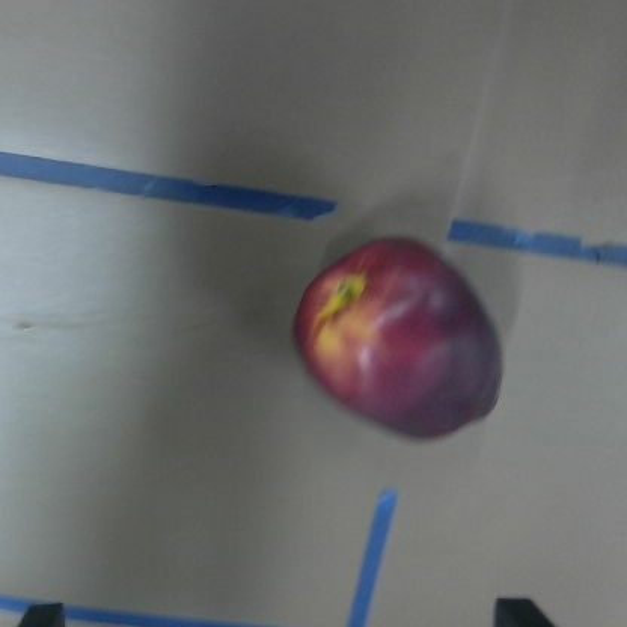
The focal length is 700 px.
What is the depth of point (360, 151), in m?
0.30
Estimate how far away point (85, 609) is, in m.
0.39
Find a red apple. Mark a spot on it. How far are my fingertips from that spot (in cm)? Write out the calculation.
Where the fingertips would meet: at (275, 615), depth ≈ 16.0 cm
Red apple: at (395, 335), depth ≈ 28.2 cm
Ahead = object depth − fingertip depth = 28.2 − 16.0 = 12.2 cm
Right of the fingertips ≈ 5.8 cm
Down from the fingertips ≈ -6.9 cm
Total distance = √(ahead² + right² + down²) = √(12.2² + 5.8² + (-6.9)²) = 15.2 cm
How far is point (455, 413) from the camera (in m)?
0.30
